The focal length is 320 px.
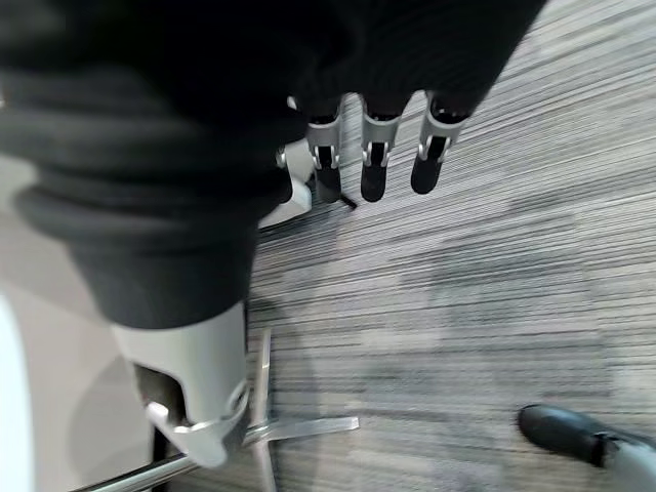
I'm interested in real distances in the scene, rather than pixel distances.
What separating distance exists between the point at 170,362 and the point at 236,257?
0.033 m

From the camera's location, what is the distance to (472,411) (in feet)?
1.835

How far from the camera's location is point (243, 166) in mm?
61

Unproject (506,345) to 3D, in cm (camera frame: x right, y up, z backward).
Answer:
(32.6, -14.3, -54.8)

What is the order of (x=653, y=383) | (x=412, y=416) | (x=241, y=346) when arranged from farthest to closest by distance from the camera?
1. (x=412, y=416)
2. (x=653, y=383)
3. (x=241, y=346)

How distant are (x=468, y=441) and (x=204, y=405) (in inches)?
24.12

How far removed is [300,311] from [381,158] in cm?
62.5

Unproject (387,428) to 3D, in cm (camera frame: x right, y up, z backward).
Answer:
(14.3, -32.2, -62.3)

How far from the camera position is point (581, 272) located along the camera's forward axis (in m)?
0.512

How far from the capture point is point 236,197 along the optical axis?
62 mm

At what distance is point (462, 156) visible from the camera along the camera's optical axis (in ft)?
2.096

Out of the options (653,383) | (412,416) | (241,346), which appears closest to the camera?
(241,346)

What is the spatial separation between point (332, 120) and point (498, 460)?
0.621m

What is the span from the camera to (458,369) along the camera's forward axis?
58.0cm

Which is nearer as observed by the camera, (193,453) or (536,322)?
(193,453)

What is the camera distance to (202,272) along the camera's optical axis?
0.066 meters

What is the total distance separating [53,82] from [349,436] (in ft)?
2.388

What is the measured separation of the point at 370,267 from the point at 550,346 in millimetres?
335

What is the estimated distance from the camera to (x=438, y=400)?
23.16 inches

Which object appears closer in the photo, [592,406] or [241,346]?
[241,346]

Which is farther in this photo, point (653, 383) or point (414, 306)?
point (414, 306)

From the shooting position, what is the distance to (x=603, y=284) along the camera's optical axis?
49.6cm

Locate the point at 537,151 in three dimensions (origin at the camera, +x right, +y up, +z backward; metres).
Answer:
(0.397, 0.195, -0.576)
